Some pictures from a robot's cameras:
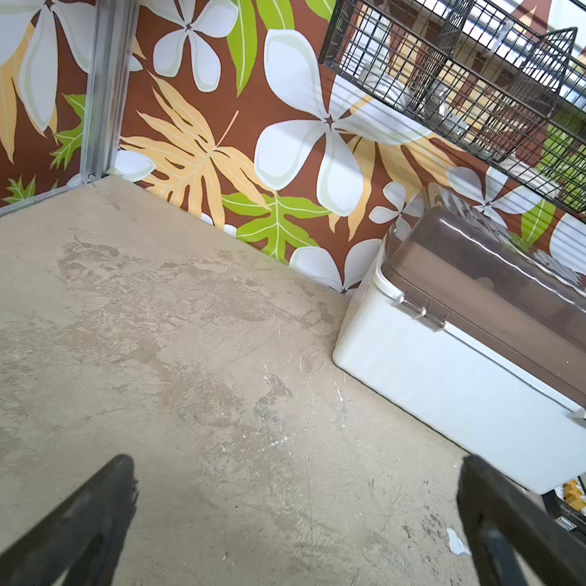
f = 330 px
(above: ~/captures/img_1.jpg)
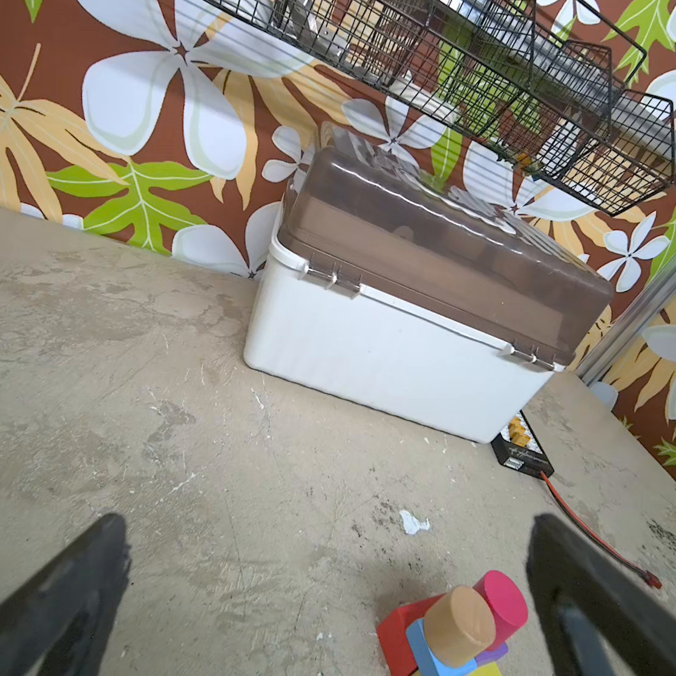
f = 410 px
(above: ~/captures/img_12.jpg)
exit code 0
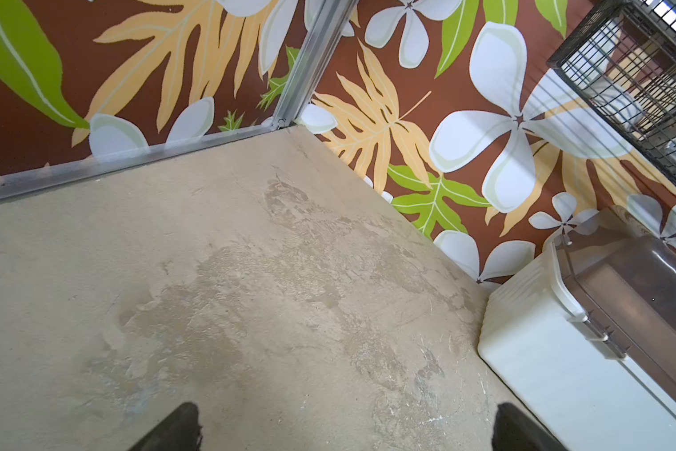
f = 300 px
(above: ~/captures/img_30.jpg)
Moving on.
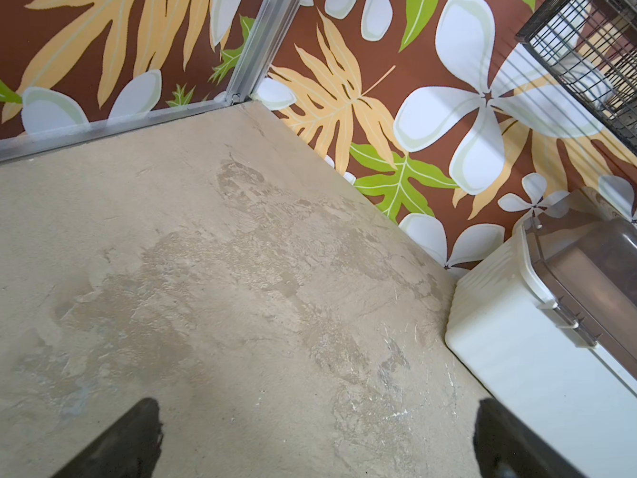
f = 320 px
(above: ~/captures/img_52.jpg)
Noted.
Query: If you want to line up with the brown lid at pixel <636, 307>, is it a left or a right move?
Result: Right.
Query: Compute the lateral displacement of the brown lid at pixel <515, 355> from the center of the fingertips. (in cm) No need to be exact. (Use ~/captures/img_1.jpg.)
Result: Right by 23 cm.
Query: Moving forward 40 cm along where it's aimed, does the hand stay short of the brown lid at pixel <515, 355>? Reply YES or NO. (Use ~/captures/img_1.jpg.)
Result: NO.
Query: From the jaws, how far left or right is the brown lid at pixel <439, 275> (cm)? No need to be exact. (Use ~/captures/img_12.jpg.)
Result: Right by 11 cm.
